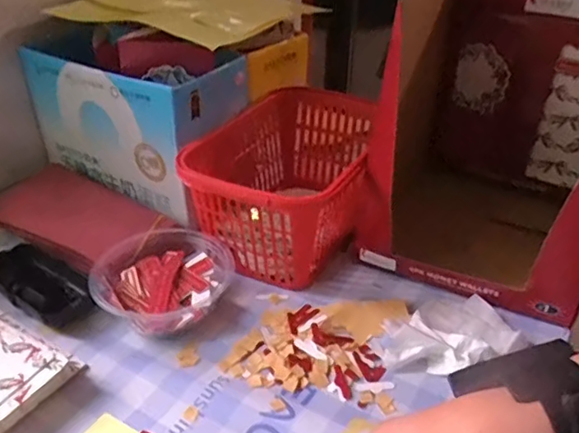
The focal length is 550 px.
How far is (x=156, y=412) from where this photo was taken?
0.393 m

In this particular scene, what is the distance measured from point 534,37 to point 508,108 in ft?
0.245

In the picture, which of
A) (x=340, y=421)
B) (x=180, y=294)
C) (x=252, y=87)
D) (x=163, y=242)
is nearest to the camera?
(x=340, y=421)

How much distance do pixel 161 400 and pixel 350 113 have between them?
35.8cm

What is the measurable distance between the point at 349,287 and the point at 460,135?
238 millimetres

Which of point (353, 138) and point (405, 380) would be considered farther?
point (353, 138)

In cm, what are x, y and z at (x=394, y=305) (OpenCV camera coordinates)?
(9.1, 7.8, 48.1)

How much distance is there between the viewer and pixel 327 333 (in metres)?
0.450

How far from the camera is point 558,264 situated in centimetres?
43.9

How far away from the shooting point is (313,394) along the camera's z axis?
405 mm

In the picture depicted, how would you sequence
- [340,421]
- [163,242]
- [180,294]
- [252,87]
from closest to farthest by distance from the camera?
[340,421] → [180,294] → [163,242] → [252,87]

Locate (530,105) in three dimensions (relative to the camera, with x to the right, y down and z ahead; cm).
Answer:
(25.5, -11.7, 58.6)

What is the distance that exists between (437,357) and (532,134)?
0.985 ft

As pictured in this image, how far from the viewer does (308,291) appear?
0.500m

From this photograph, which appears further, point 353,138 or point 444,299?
point 353,138

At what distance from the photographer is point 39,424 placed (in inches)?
15.13

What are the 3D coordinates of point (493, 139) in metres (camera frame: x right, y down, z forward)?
(0.226, -0.086, 0.616)

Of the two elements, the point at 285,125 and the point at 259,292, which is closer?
the point at 259,292

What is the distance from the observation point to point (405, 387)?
414mm

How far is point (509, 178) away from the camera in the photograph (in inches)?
24.69

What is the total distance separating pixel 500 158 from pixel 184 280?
0.378m

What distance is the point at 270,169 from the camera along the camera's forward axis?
628 millimetres
